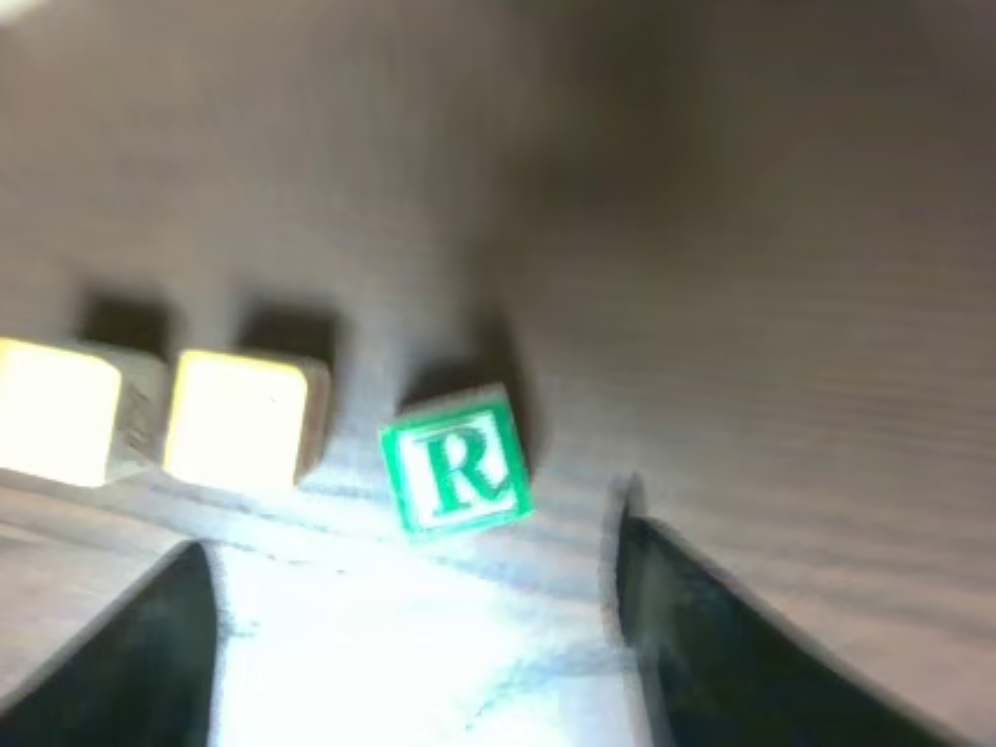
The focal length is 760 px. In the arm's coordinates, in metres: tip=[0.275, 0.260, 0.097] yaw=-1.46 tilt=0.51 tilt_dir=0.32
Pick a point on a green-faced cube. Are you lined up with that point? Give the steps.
Green-faced cube: pixel (452, 454)
Going straight down, the gripper lands at: (441, 505)
Gap right in the image ~ 0.002 m
Gap up in the image ~ 0.011 m
Image right, in the arm's axes = (cos(yaw), sin(yaw)) = (cos(-1.46), sin(-1.46)) = (0.111, -0.994)
Image up, in the arm's axes = (-sin(yaw), cos(yaw)) = (0.994, 0.111)
Move = gap right * image right + gap up * image up = 0.002 * (0.111, -0.994) + 0.011 * (0.994, 0.111) = (0.011, -0.001) m
Goal = tip + move = (0.275, 0.260) + (0.011, -0.001) = (0.286, 0.259) m
Distance to move = sqrt(0.011**2 + (-0.001)**2) = 0.011 m
Lined up (within 0.02 m)? 0.011 < 0.02, so yes
